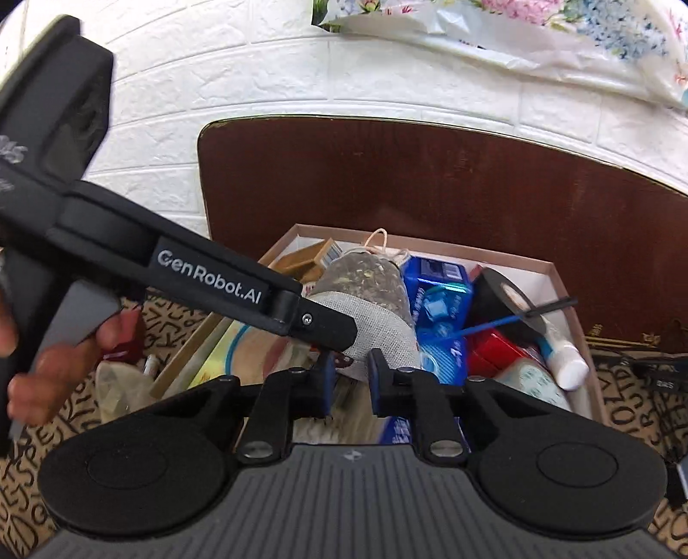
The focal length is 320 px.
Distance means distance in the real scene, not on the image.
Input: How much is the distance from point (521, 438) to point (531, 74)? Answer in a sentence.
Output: They're about 32.0 centimetres apart.
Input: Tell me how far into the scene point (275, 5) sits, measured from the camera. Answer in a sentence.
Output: I'd estimate 25.5 centimetres.
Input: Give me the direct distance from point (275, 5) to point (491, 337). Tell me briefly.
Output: 39.6 centimetres or so.
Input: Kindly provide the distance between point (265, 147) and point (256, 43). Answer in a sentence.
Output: I get 13.1 centimetres.
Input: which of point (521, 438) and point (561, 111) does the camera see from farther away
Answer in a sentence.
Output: That's point (561, 111).
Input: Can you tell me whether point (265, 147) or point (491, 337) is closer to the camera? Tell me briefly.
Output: Looks like point (491, 337).
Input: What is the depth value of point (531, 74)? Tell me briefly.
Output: Depth: 22.9 centimetres.
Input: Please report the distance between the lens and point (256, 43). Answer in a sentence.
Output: I'd say 28.3 centimetres.
